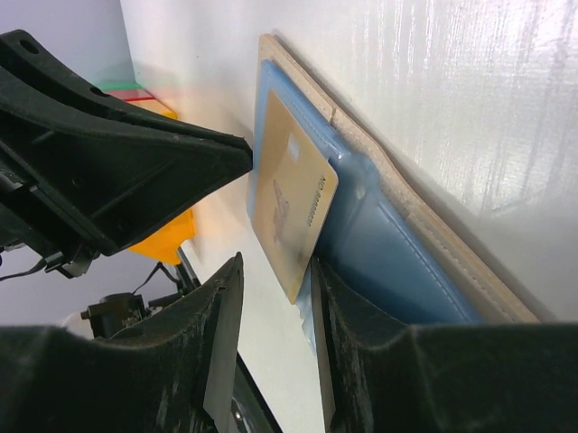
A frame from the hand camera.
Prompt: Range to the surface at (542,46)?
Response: 6.2 cm

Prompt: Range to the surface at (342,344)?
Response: 7.1 cm

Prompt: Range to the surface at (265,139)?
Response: 15.7 cm

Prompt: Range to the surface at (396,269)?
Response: 10.4 cm

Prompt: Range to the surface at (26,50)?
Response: 15.8 cm

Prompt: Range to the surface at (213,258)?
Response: 35.4 cm

